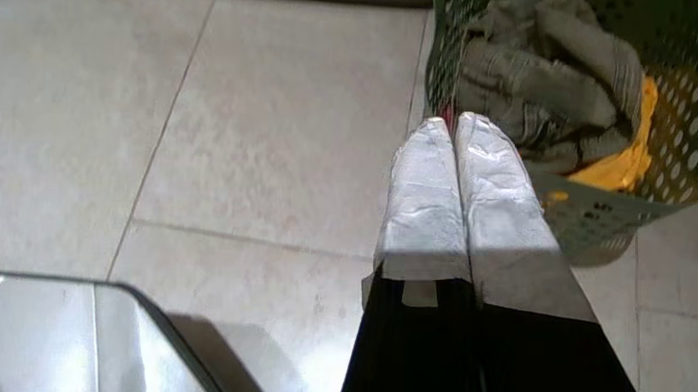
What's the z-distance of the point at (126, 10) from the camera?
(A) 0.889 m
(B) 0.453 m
A
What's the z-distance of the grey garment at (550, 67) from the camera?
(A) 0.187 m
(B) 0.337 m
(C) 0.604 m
C
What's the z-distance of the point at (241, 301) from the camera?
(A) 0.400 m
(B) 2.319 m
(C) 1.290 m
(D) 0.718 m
D
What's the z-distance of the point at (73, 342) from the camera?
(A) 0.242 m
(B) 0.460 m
B
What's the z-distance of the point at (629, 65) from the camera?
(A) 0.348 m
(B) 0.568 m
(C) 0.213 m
B
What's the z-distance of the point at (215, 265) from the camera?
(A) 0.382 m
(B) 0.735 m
B
